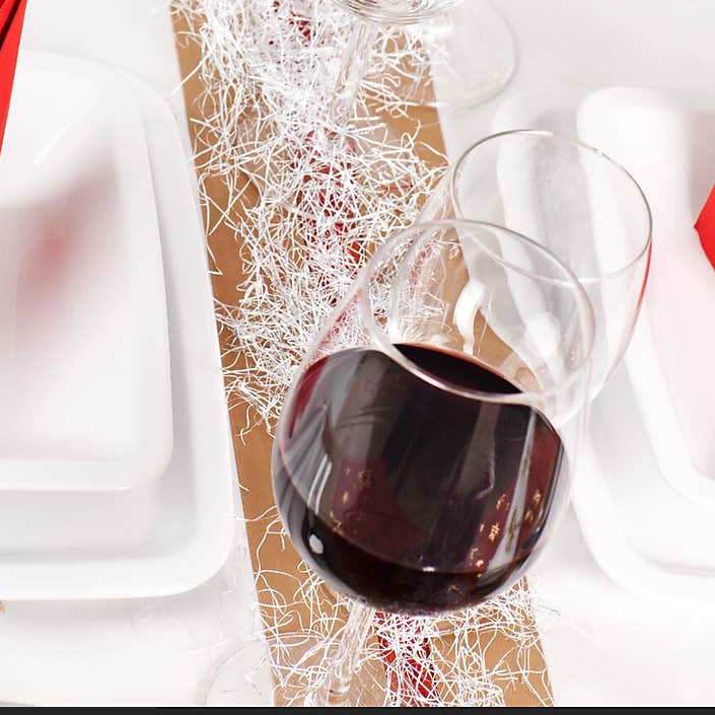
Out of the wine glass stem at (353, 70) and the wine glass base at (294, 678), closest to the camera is the wine glass base.
